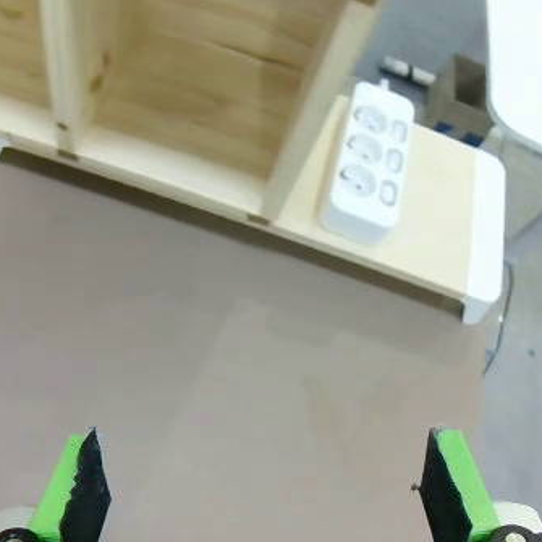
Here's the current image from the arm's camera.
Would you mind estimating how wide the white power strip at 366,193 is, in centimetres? 7.2 cm
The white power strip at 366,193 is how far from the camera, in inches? 21.3 in
